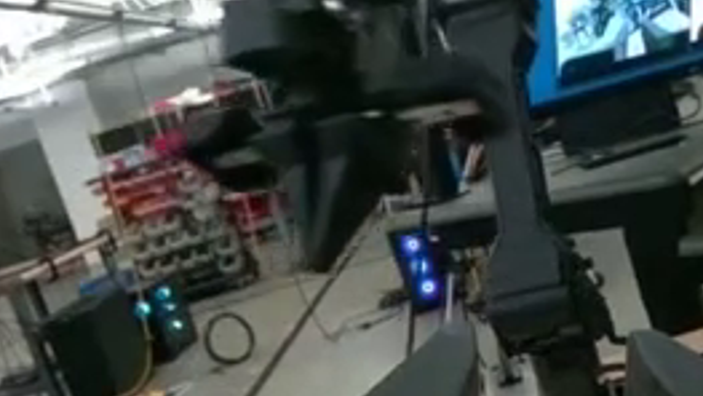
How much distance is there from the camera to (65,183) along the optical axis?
5.60m

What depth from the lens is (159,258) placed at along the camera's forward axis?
5595mm

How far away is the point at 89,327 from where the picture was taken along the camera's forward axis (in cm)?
441.7

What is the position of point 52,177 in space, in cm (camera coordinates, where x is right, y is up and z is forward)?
(-179.5, 12.0, 558.0)

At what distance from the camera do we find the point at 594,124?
151.5 centimetres

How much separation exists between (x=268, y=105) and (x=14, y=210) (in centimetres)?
534.3

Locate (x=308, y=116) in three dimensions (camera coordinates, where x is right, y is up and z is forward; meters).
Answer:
(-0.021, 0.043, 0.468)

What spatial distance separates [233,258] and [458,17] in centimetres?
509.7

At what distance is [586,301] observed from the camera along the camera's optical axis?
0.68 meters

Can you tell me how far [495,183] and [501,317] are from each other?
10.7 centimetres

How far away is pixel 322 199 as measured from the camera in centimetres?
45.5

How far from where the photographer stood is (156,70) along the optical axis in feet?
18.72

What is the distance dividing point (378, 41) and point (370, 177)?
7.7 cm

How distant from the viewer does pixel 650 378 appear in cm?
8.9

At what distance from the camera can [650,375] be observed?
90 mm

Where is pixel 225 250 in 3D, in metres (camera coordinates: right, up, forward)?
(-0.779, -0.335, 5.713)
